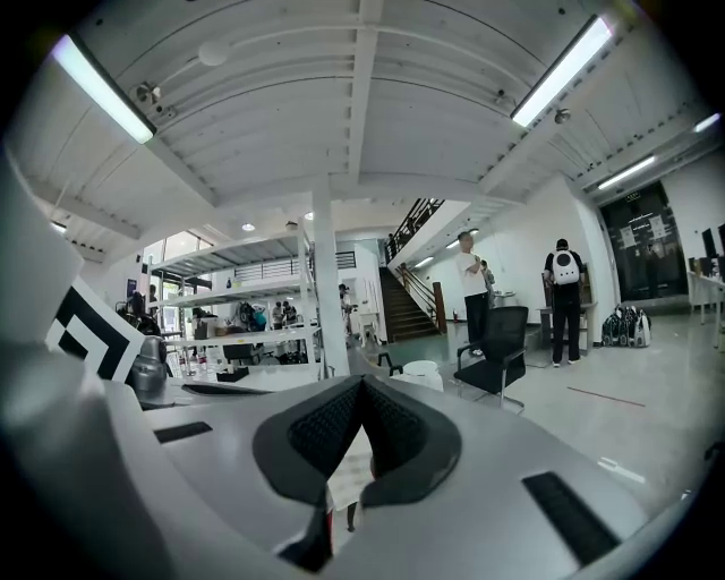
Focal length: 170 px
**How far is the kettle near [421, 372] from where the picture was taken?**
Approx. 1.9 feet

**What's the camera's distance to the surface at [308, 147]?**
Approx. 4.7 feet

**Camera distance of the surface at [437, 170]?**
Approx. 6.5 feet

